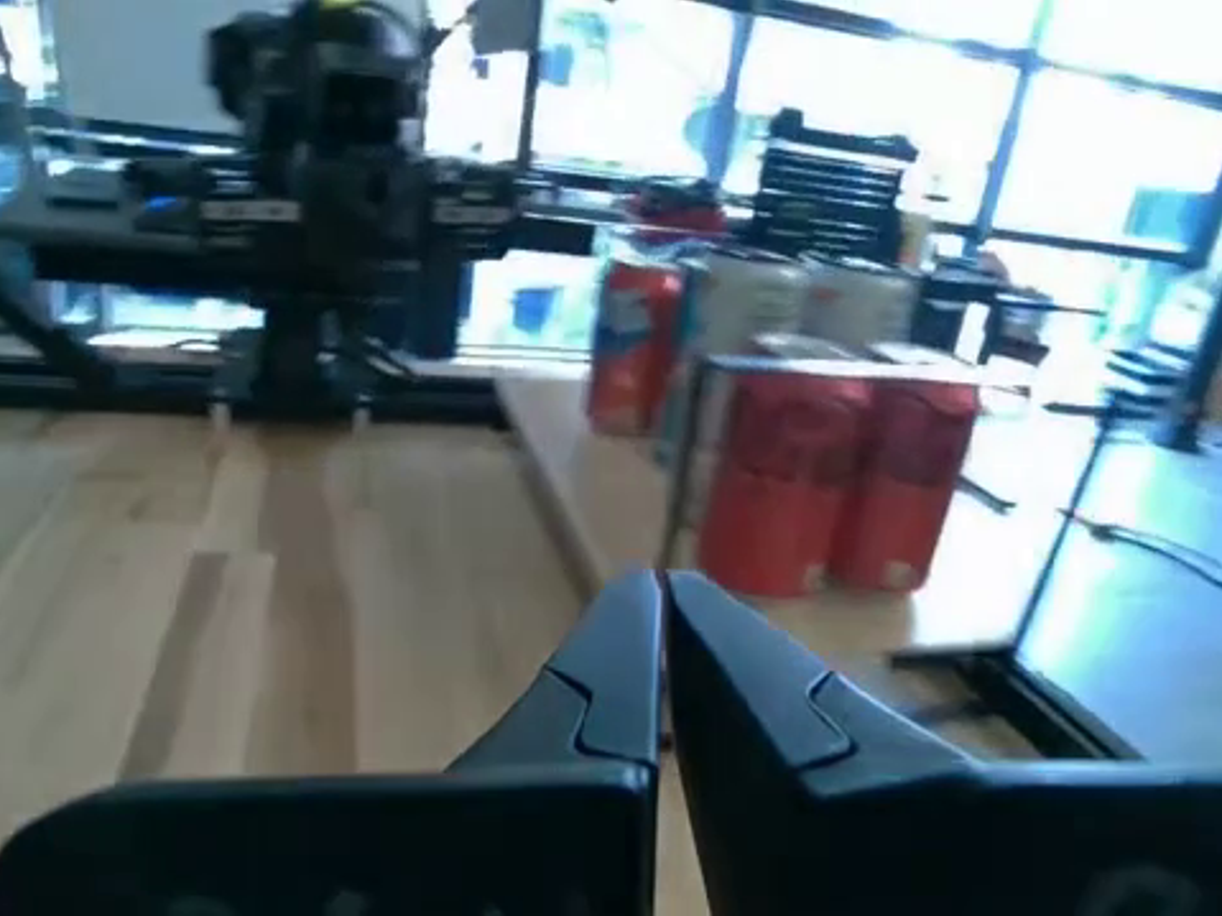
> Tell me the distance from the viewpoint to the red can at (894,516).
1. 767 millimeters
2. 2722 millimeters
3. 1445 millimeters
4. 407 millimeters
4.
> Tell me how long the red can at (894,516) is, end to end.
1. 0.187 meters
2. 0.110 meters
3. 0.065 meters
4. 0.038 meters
2.
